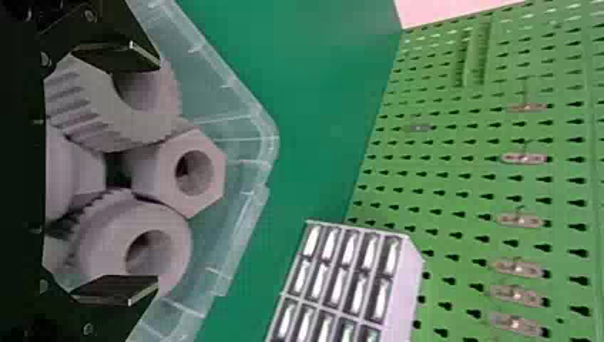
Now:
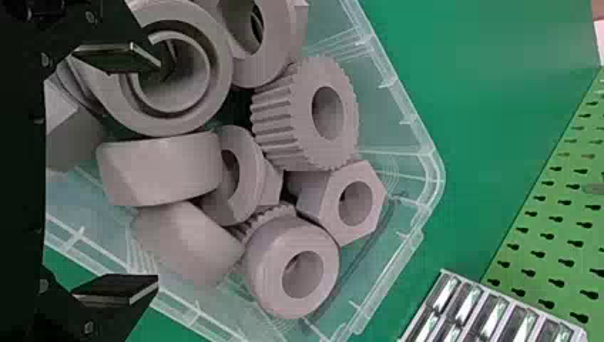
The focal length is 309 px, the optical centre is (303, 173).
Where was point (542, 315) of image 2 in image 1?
[381, 234]
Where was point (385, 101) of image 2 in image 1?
[201, 66]
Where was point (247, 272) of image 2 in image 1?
[81, 269]
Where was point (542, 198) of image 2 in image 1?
[377, 143]
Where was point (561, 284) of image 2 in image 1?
[397, 207]
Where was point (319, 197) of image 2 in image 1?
[152, 173]
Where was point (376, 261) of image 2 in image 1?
[228, 224]
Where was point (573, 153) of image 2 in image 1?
[393, 102]
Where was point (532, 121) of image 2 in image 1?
[359, 79]
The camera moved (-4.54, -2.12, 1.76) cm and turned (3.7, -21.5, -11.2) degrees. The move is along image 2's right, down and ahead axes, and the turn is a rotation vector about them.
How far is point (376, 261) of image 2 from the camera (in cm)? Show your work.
Same point in image 1: (228, 224)
Lens distortion: small
Without the rotation = (228, 224) rotated by (-3.7, 21.5, 11.2) degrees = (334, 239)
Parallax in x = 334 - 376 = -42 px
Pixels from centre = 334 - 303 = 31 px
Depth = (focal length × move right - pixels from centre × move ahead) / parallax = (309 × (-4.54) - 31 × 1.76) / (-42) = (-1402.86 - 54.56) / (-42) = -1457.42 / (-42) = 34.7 cm
